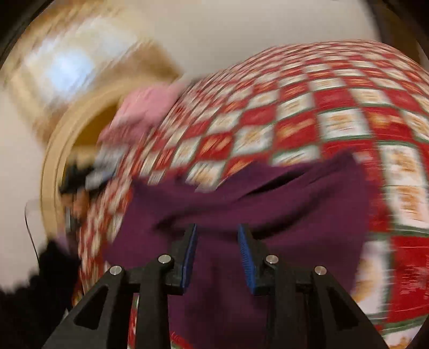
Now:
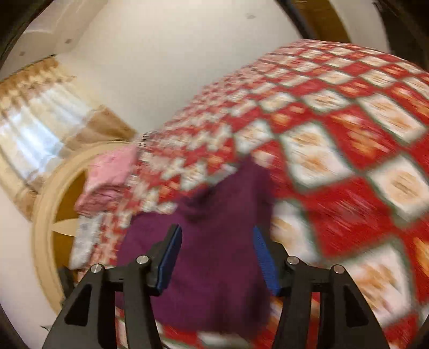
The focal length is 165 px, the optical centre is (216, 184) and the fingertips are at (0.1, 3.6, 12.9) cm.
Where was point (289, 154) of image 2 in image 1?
[388, 172]
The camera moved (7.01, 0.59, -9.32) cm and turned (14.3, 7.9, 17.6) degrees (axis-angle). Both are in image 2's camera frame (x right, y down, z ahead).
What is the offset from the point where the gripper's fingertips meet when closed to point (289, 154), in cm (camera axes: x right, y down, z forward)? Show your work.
In image 1: (388, 172)
Lens distortion: too large to triangulate
Depth ≈ 25.1 cm
Right of the camera ≈ 12.1 cm
Down from the camera ≈ -5.1 cm
From the fingertips = (right, down, depth) − fingertips = (12.1, -5.1, 25.1) − (0.1, 3.6, 12.9) = (12.0, -8.7, 12.2) cm
Is that point where the fingertips would close? no
